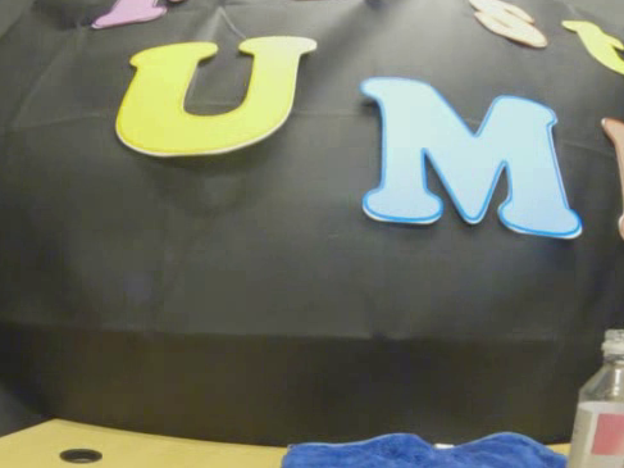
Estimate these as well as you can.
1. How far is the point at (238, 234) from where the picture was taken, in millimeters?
The camera is 621 mm from the point at (238, 234).
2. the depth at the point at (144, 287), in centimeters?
Roughly 58.6 cm from the viewpoint.
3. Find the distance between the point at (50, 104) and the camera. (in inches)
27.2 in.
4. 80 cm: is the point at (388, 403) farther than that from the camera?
no
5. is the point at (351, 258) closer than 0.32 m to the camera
no
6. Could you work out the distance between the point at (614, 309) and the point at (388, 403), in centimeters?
49.7 cm or so.
